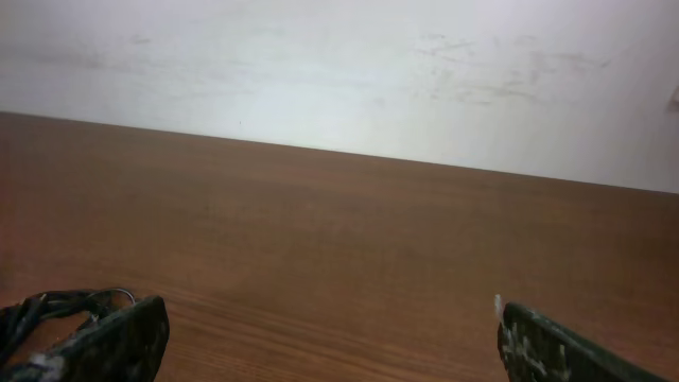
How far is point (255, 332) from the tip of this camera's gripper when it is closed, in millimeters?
224

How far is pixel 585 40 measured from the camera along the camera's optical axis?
1.572 ft

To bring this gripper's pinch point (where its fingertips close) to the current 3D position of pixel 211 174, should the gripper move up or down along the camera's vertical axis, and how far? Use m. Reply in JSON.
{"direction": "up", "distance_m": 0.059}

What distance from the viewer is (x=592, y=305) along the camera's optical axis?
329 mm

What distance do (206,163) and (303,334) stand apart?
1.254 ft

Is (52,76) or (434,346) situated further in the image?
(52,76)

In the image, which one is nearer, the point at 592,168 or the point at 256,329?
the point at 256,329

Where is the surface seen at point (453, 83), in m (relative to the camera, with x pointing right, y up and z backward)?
(0.186, 0.169, -0.544)

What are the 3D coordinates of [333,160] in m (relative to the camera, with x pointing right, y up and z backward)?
(-0.005, 0.051, -0.603)

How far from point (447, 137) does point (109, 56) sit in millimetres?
656

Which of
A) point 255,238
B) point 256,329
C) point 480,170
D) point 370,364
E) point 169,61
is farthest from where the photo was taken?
point 169,61

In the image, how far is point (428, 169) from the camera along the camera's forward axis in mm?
585

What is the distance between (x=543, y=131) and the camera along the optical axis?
1.788 feet

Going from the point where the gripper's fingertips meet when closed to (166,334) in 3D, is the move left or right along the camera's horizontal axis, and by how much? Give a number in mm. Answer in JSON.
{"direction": "left", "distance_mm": 47}

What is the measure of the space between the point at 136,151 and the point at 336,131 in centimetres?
36.1

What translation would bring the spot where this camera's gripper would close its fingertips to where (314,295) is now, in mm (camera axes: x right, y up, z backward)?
(-21, -66, -235)

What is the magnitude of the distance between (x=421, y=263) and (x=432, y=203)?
0.446 ft

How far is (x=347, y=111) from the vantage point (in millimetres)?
606

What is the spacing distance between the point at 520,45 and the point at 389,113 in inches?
8.45

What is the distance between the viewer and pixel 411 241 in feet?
1.34

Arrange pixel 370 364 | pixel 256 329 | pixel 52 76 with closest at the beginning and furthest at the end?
1. pixel 370 364
2. pixel 256 329
3. pixel 52 76

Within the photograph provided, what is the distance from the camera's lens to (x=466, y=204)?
19.22 inches

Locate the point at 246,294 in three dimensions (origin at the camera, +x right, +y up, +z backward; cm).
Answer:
(-8.6, -10.0, -32.8)

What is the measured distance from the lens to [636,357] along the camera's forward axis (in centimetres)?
28.1

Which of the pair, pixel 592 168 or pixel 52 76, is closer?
pixel 592 168

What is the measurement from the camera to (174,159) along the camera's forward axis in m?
0.59

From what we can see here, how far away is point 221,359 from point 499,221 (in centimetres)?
36.7
